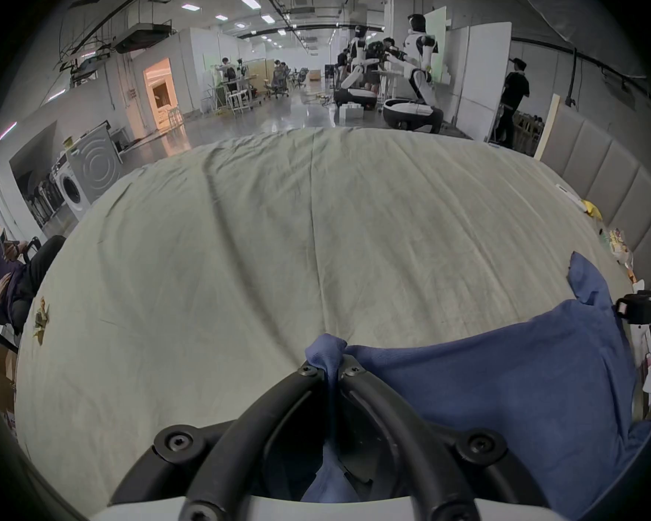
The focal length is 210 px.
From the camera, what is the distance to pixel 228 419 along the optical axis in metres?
0.127

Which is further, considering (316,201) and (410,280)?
(316,201)

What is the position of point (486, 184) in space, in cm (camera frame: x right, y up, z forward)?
(35.5, 17.1, 36.1)

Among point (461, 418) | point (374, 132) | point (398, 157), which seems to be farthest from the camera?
point (374, 132)

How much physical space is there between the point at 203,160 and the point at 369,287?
0.556 metres

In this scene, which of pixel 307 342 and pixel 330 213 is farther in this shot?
pixel 330 213

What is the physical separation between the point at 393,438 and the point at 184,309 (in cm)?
22.6

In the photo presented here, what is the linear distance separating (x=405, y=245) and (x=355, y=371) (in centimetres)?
18.9

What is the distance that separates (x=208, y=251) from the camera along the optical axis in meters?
0.248

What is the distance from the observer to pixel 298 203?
30.5 cm

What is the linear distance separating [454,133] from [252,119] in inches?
125.46

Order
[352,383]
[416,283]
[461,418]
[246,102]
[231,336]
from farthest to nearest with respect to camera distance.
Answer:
[246,102], [416,283], [231,336], [461,418], [352,383]

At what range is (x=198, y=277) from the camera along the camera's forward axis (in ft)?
0.724

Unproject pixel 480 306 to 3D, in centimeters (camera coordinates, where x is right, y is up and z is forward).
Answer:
(16.7, -4.9, 18.4)

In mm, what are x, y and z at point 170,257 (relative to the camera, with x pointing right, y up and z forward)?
(-217, 6, 245)

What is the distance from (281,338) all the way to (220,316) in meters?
0.069

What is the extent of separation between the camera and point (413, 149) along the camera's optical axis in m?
0.463

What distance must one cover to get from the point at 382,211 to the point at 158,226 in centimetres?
37.4

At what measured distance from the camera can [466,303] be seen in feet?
0.616

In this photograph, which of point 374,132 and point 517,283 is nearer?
point 517,283

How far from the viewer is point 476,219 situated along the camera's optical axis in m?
0.279

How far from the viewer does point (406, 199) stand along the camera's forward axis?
308 mm

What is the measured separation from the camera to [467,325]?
0.172 meters
